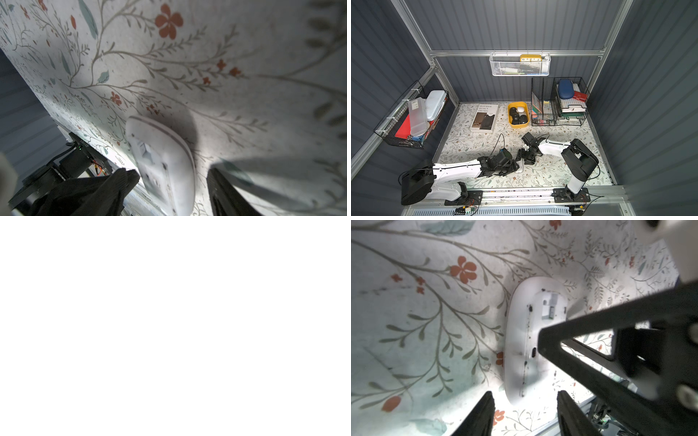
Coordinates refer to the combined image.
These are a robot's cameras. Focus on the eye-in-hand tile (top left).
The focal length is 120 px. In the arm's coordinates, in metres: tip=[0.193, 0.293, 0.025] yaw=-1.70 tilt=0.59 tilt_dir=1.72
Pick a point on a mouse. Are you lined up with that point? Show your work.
Mouse: at (169, 164)
Going straight down, the gripper lands at: (169, 174)
Error right in the image ≈ 0.001 m
Error up in the image ≈ 0.017 m
Image right, in the arm's axes = (cos(yaw), sin(yaw)) = (cos(-1.70), sin(-1.70)) = (-0.129, -0.992)
Image up, in the arm's axes = (-sin(yaw), cos(yaw)) = (0.992, -0.129)
Move = error right × image right + error up × image up = 0.001 × (-0.129, -0.992) + 0.017 × (0.992, -0.129) = (0.017, -0.003) m
Target = tip + move = (0.193, 0.293) + (0.017, -0.003) = (0.210, 0.290) m
Distance to move = √(0.017² + (-0.003)²) = 0.017 m
Lined up (within 0.02 m)? 0.017 < 0.02, so yes
